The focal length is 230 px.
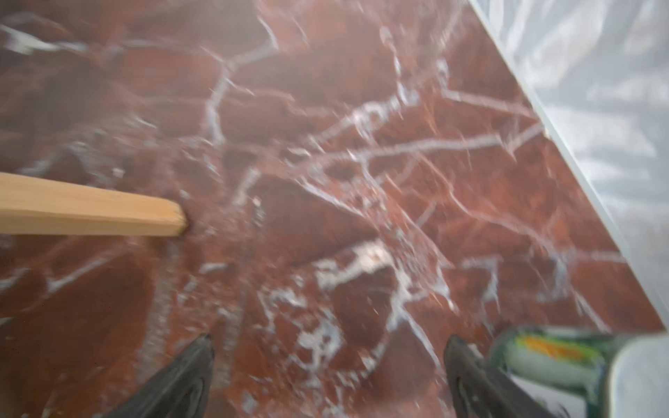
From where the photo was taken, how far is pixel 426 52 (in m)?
0.228

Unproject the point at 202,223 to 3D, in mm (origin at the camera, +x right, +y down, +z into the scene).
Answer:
(-84, 9, 160)

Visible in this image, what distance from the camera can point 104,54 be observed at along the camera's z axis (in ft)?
0.679

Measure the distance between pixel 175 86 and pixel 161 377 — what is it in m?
0.208

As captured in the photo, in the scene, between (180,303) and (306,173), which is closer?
(180,303)

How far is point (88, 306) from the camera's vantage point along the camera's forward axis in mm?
139

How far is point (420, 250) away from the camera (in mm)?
160

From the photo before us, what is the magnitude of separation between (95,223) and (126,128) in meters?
0.106

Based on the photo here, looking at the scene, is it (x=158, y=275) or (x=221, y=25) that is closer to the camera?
(x=158, y=275)

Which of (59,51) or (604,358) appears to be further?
(59,51)

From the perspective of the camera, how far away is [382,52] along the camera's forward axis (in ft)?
0.740

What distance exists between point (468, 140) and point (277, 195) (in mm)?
162

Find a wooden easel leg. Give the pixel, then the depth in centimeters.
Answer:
(91, 210), 11.1 centimeters

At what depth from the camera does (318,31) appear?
231 millimetres

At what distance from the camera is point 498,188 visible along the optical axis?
0.591ft

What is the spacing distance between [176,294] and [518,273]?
0.222 meters

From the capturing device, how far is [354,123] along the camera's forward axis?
19.5 cm

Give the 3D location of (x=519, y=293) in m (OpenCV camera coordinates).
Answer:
(0.126, 0.051, 0.154)
